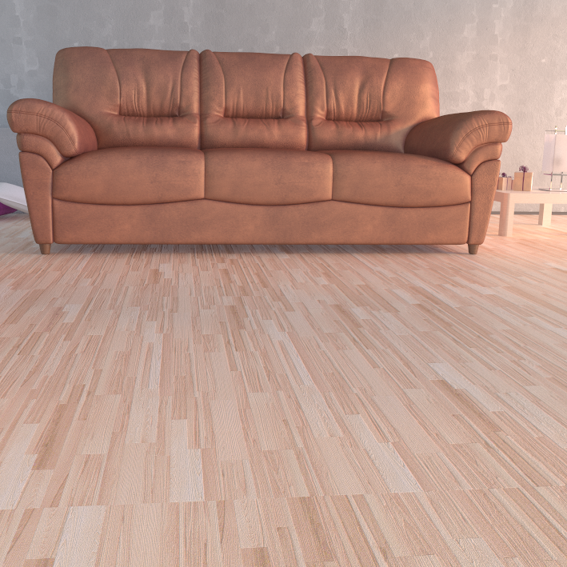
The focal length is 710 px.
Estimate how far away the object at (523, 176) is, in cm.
407.0
